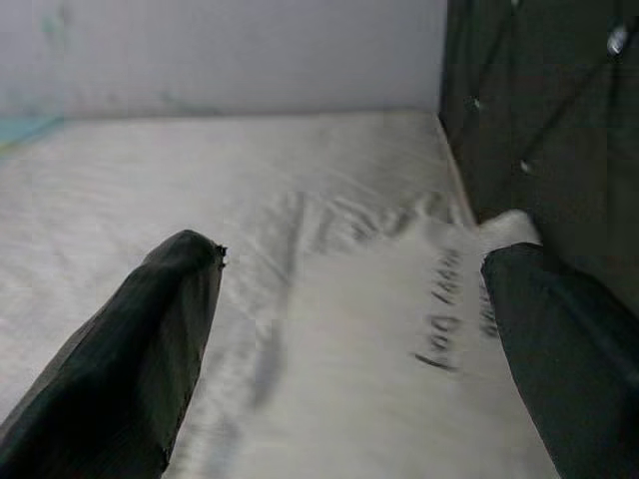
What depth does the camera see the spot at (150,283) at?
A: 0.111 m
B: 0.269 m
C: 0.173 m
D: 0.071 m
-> D
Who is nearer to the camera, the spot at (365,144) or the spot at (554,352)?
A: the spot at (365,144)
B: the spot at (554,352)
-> B
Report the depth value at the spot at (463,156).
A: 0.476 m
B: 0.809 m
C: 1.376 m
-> B
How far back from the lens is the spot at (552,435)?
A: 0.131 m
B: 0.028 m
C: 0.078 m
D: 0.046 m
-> C
